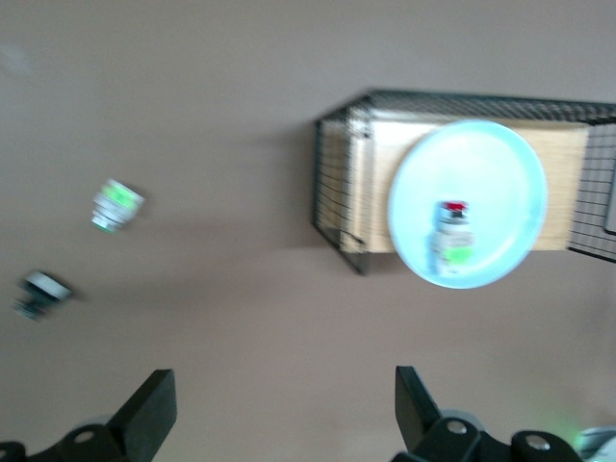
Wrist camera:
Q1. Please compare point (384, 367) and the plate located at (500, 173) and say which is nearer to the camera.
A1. the plate located at (500, 173)

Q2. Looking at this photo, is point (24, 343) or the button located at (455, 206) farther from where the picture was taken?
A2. point (24, 343)

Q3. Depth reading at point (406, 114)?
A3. 392mm

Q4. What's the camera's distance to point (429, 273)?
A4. 417mm

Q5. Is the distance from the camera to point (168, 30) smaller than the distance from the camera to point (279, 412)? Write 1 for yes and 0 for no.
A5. 1

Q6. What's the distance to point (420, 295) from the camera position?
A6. 622mm

